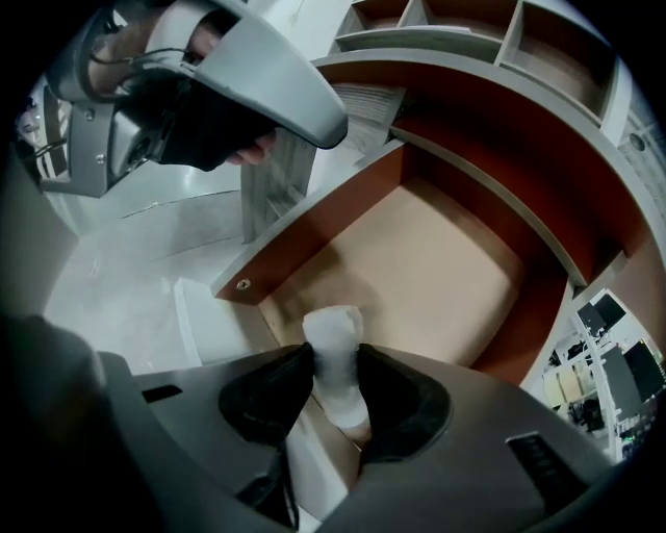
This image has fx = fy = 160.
Q: Is the open desk drawer at <438, 271> more than 0.3 m from where the picture was taken? Yes or no?
A: no
Q: What is the direct line distance between point <411, 262> and the open desk drawer at <438, 271>, in meters? Digits only.
A: 0.026
Q: What distance separates point <281, 278> from point <297, 193>, in meters? Digits only.
A: 0.772
Q: What distance separates point <281, 278> from the camera, in meters? Digits only.
A: 0.150
Q: Say the depth of point <297, 193>. (in meters) Digits only.
A: 0.785
Q: Depth reading at point <253, 211>, in meters? Digits only.
A: 0.695
Q: Point <283, 274> vs point <442, 280>: is the first one farther from the camera? Yes or no?
A: yes
Q: Need the closer of point <411, 262> and point <315, 170> to the camera.
A: point <411, 262>
